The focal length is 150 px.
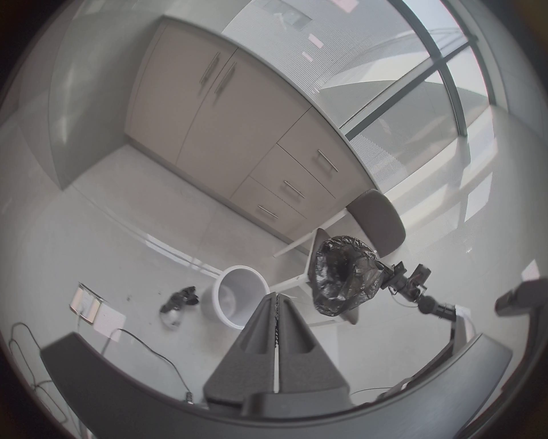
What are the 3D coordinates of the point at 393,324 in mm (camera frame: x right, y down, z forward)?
(885, 773, 754)

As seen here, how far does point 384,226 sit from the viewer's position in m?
0.651

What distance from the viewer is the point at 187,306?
1.719ft

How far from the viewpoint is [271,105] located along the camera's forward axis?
502 mm

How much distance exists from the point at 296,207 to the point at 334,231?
0.359 meters

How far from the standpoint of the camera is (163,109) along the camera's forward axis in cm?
48.8

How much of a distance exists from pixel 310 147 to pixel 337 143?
125mm

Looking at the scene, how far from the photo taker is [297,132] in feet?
1.882

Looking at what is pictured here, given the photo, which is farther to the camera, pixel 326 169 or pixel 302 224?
pixel 302 224

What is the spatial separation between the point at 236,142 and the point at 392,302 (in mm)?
1489

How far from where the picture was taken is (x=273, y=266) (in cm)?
99.5

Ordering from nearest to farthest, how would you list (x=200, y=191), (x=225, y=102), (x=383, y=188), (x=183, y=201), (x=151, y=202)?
(x=225, y=102), (x=151, y=202), (x=183, y=201), (x=200, y=191), (x=383, y=188)

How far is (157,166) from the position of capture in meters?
0.742

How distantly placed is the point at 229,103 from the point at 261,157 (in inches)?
11.00

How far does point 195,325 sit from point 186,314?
0.194 feet

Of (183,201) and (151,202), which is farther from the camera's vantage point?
(183,201)

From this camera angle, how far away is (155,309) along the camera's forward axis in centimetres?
43.1

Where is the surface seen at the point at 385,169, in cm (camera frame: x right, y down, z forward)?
(98.8, -44.6, 107.3)

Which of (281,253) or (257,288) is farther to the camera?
(281,253)

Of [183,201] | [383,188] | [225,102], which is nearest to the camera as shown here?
[225,102]

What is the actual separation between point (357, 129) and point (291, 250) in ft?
3.507

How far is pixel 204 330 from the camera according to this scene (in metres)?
0.513

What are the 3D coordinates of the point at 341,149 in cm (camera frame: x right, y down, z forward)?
(31.1, -32.3, 60.2)
